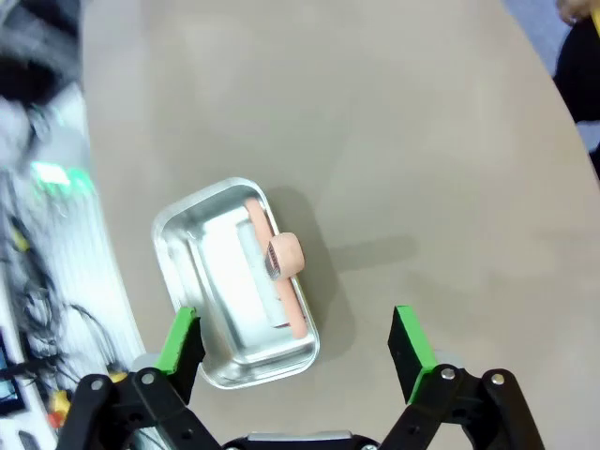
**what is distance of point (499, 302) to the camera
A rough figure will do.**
298 mm.

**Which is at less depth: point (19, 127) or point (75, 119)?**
It's point (19, 127).

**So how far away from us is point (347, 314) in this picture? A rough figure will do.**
Somewhere near 334 mm.

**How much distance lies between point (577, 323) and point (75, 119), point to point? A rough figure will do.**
It comes to 949 mm.

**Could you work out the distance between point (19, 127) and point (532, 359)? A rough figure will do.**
Roughly 843 mm.

